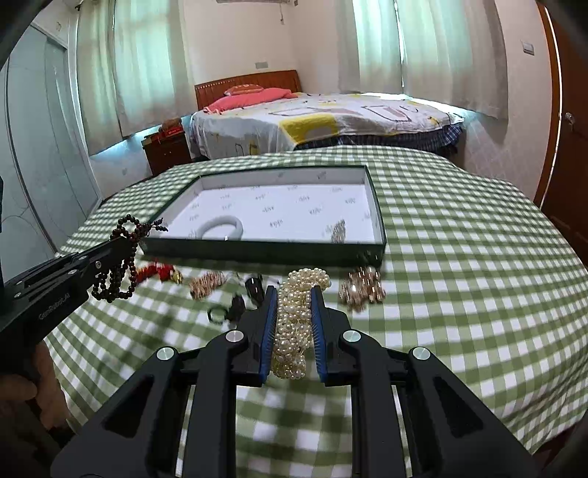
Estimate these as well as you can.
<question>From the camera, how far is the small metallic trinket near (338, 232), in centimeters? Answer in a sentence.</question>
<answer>The small metallic trinket near (338, 232) sits 26.7 cm from the camera.</answer>
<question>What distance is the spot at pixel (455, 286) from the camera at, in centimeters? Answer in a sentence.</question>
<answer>The spot at pixel (455, 286) appears at a camera distance of 18.6 cm.</answer>
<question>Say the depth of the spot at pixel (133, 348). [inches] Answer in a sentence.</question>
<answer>From the lens, the spot at pixel (133, 348) is about 6.5 in away.</answer>
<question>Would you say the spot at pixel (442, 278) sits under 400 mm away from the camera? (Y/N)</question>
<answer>Y</answer>
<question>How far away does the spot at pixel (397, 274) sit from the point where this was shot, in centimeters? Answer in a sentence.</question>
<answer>The distance between the lens and the spot at pixel (397, 274) is 21.3 cm.</answer>
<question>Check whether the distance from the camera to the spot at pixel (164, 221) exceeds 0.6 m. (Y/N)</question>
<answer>N</answer>
